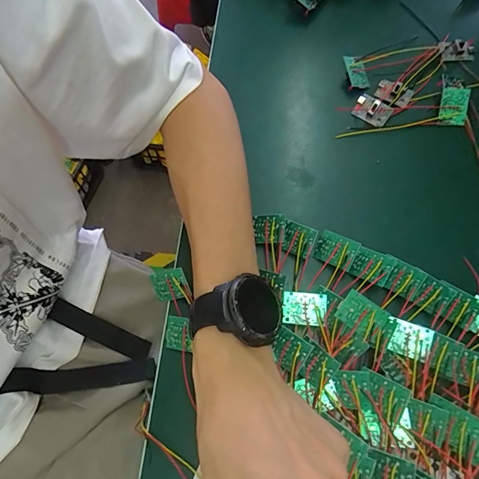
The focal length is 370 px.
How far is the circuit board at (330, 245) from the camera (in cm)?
31.9
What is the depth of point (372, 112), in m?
0.380
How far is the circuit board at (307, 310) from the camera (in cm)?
29.7
